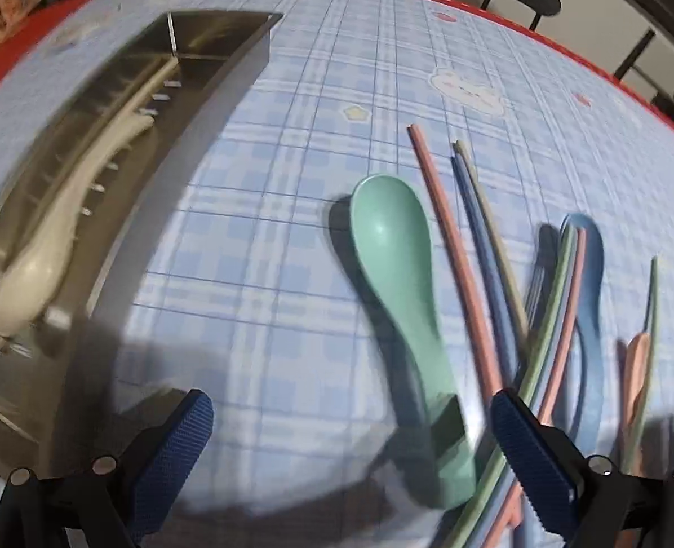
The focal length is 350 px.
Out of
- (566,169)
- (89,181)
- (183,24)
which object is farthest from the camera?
(566,169)

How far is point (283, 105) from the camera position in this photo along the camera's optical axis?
0.20 m

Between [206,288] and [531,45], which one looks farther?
[531,45]

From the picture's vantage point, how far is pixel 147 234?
0.428 ft

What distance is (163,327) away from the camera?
13.4 cm

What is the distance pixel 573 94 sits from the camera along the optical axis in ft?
0.94

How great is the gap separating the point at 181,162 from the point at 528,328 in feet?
0.60

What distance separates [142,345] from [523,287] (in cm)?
18.7

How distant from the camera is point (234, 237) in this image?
0.509 ft

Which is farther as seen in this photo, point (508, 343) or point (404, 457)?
point (508, 343)

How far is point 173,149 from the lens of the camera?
0.13 m

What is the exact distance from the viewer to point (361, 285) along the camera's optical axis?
0.503ft

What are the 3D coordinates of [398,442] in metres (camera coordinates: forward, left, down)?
(0.127, -0.025, 0.068)

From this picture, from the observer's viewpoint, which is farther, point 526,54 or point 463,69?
point 526,54

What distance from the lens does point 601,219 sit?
0.20m

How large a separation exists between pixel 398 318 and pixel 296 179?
8.9cm

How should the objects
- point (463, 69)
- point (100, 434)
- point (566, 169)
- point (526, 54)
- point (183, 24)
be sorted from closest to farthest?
point (100, 434), point (183, 24), point (566, 169), point (463, 69), point (526, 54)

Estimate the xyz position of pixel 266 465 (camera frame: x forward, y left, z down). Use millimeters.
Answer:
(117, 28, 73)

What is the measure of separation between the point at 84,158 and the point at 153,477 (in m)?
0.16

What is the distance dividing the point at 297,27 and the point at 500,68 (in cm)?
19.5

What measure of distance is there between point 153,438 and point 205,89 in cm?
14.8

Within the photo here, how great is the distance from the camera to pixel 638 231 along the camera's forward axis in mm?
208

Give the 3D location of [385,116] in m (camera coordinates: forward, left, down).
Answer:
(0.204, -0.030, -0.101)
